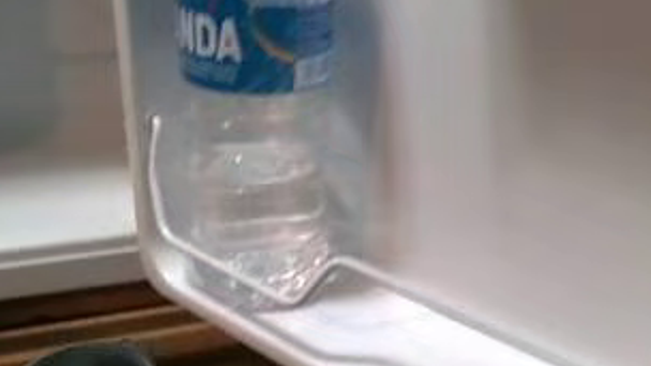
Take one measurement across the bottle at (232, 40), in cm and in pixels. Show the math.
Actual size ~ 5.7 cm
Edge pixels: (178, 40), (332, 40)
Size in pixels = 332 - 178 = 154 px
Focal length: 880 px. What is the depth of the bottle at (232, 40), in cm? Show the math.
Distance = focal length * actual size / size in pixels = 880 * 5.7 / 154 = 32.6 cm
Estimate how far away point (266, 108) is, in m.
0.33
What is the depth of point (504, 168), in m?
0.35
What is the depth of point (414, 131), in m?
0.36
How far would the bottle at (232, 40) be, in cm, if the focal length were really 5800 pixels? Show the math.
Distance = focal length * actual size / size in pixels = 5800 * 5.7 / 154 = 214.7 cm
